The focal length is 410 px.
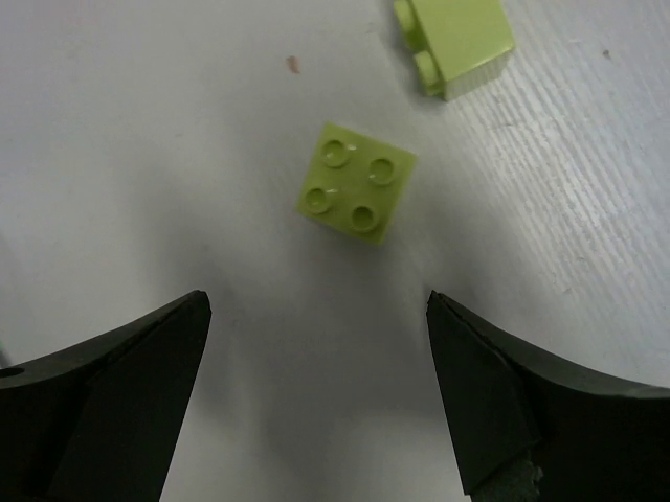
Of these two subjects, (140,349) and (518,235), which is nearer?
(140,349)

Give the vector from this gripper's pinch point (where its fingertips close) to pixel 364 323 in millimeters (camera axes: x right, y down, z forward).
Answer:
(18, 9, 10)

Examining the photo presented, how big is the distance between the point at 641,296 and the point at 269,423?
0.491ft

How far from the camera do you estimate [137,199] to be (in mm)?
175

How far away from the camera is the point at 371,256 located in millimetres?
154

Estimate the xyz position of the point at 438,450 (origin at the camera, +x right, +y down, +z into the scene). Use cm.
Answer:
(4.1, 7.7, 16.1)

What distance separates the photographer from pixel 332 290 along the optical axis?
0.160 meters

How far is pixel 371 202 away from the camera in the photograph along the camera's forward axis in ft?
0.430

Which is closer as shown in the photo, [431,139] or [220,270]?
[431,139]

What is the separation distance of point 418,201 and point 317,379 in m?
0.082

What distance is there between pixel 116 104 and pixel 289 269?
0.100m

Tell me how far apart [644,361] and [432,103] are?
11.3cm

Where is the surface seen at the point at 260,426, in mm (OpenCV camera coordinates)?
(-33, 75, 181)

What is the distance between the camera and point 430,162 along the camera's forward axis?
142mm

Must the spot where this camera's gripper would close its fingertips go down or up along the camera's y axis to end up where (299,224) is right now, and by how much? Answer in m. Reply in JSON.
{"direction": "up", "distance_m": 0.029}

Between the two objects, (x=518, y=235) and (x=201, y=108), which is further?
(x=201, y=108)

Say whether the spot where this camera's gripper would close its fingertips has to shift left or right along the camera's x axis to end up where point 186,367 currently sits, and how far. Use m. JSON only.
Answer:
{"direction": "left", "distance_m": 0.040}

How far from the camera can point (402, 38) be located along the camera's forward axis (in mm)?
137

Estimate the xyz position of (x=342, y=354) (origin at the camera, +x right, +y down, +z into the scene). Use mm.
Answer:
(3, 39, 164)

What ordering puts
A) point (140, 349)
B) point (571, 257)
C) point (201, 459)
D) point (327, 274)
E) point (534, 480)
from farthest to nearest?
point (201, 459)
point (327, 274)
point (571, 257)
point (140, 349)
point (534, 480)

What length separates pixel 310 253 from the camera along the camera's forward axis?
0.160 m

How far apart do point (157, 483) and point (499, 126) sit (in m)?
0.147

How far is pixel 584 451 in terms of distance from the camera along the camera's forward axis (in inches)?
2.32

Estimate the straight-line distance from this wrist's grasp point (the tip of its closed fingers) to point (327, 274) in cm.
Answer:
1.4

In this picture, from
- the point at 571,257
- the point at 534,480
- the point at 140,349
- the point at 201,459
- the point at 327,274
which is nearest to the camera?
the point at 534,480

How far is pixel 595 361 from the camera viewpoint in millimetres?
141
